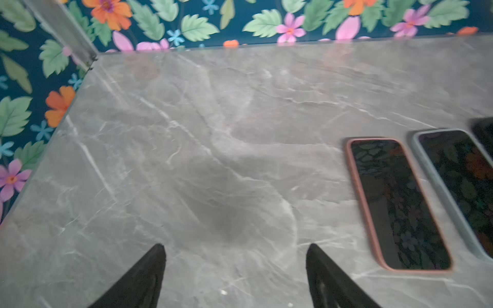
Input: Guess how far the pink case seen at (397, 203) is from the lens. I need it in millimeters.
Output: The depth is 212 millimeters.
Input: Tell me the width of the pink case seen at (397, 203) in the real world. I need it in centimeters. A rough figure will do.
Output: Around 8 centimeters, I'd say.
